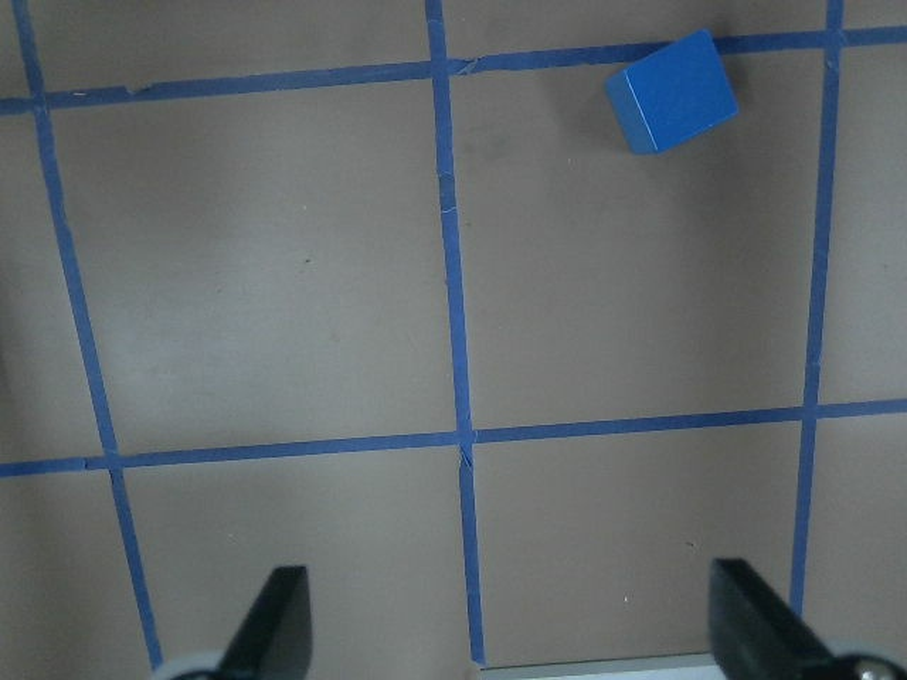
Distance from the end of the fingers to the blue block, please.
a. 15.5 centimeters
b. 28.6 centimeters
Answer:
b. 28.6 centimeters
